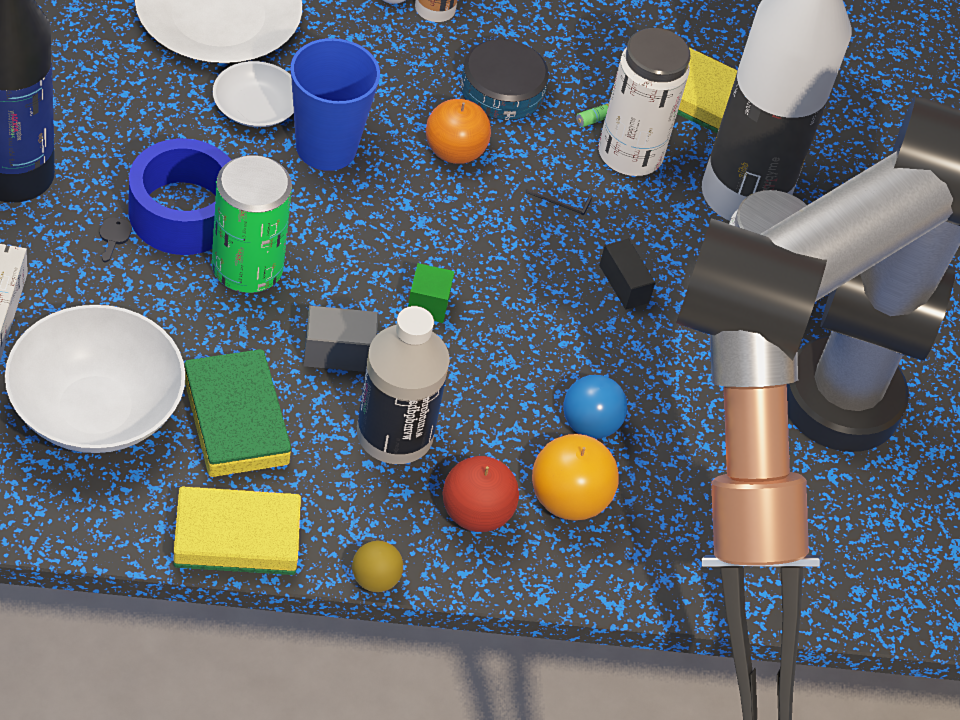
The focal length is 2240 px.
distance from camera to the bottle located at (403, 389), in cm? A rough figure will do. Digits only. 187
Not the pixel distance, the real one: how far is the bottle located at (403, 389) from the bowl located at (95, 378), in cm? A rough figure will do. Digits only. 29
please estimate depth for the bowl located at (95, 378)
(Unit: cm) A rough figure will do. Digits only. 197
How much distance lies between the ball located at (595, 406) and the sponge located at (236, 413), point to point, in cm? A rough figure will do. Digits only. 31
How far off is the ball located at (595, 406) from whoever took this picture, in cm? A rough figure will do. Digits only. 196
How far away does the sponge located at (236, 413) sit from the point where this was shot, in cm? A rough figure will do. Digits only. 194
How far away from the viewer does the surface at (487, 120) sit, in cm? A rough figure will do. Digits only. 216
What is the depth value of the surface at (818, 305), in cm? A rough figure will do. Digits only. 213
